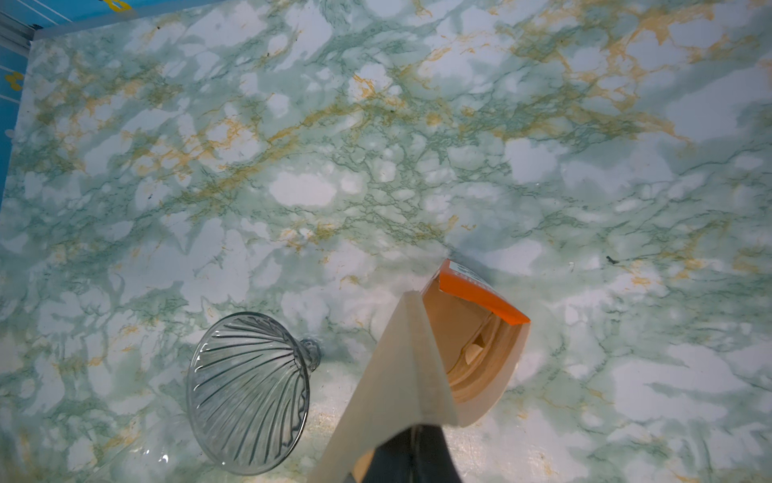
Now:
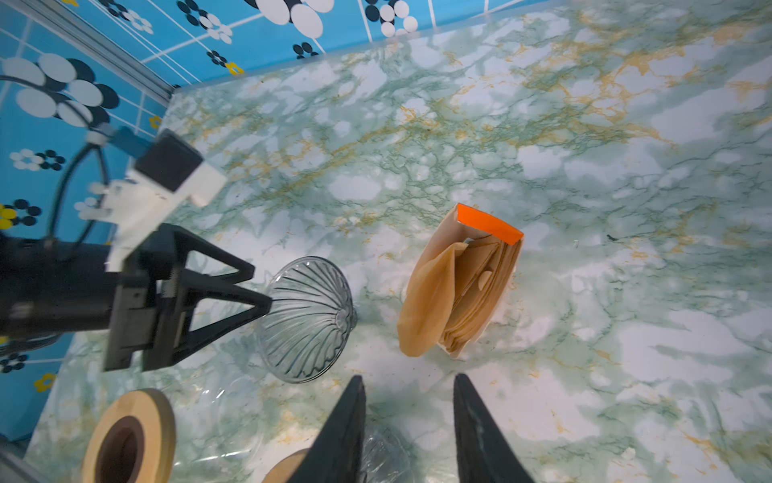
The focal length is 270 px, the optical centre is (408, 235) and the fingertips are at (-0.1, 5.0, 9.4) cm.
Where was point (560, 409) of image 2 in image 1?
[548, 452]
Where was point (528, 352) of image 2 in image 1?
[516, 392]
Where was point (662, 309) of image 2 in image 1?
[661, 343]
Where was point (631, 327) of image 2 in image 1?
[627, 363]
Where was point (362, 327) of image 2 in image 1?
[328, 365]
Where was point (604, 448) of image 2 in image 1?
out of view
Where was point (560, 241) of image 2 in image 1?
[554, 263]
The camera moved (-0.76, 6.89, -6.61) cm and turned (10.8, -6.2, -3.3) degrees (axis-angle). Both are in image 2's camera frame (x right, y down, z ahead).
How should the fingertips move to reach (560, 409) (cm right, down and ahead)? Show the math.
Same point in image 1: (548, 452)
Lens distortion: small
Without the rotation = (548, 452) rotated by (-10.8, 6.2, 3.3) degrees = (605, 586)
Disparity in y = 586 - 409 = 177 px
Pixels from centre = 586 - 235 = 351 px
Depth = (focal length * move down - pixels from centre * move ahead) / disparity = (270 * 6.89 - 351 * (-6.61)) / 177 = (1860.3 - (-2320.11)) / 177 = 4180.41 / 177 = 23.6 cm
Right of the camera ≈ 13.2 cm
Down from the camera ≈ 14.4 cm
Offset = (right, down, depth) - fingertips = (13.2, 14.4, 23.6) - (-0.1, 5.0, 9.4) = (13.3, 9.4, 14.2) cm
Is that point where the fingertips would close? no
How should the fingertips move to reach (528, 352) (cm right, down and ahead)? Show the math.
Same point in image 1: (516, 392)
Lens distortion: small
Without the rotation = (516, 392) rotated by (-10.8, 6.2, 3.3) degrees = (559, 490)
Disparity in y = 490 - 352 = 138 px
Pixels from centre = 490 - 235 = 255 px
Depth = (focal length * move down - pixels from centre * move ahead) / disparity = (270 * 6.89 - 255 * (-6.61)) / 138 = (1860.3 - (-1685.55)) / 138 = 3545.85 / 138 = 25.7 cm
Right of the camera ≈ 11.4 cm
Down from the camera ≈ 10.5 cm
Offset = (right, down, depth) - fingertips = (11.4, 10.5, 25.7) - (-0.1, 5.0, 9.4) = (11.5, 5.5, 16.3) cm
Is that point where the fingertips would close? no
